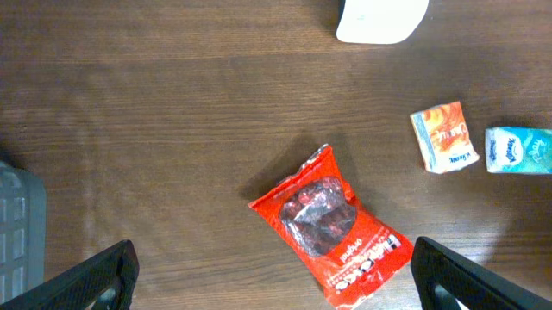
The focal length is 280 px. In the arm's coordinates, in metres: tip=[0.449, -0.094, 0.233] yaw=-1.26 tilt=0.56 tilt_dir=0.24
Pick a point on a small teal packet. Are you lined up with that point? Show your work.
Small teal packet: pixel (518, 146)
Spot straight below the gripper: (268, 205)
Error right in the picture ≈ 0.295 m
Error up in the picture ≈ 0.069 m
Picture right, in the arm's axes = (cos(yaw), sin(yaw)) = (cos(-1.26), sin(-1.26)) = (0.306, -0.952)
Picture up, in the arm's axes = (-sin(yaw), cos(yaw)) = (0.952, 0.306)
Move = error right · picture right + error up · picture up = 0.295 · (0.306, -0.952) + 0.069 · (0.952, 0.306) = (0.156, -0.260) m
Goal = tip + move = (0.449, -0.094) + (0.156, -0.260) = (0.605, -0.354) m
Distance to move = √(0.156² + (-0.260)²) = 0.303 m
Lined up (within 0.02 m)? 0.303 ≥ 0.02, so no
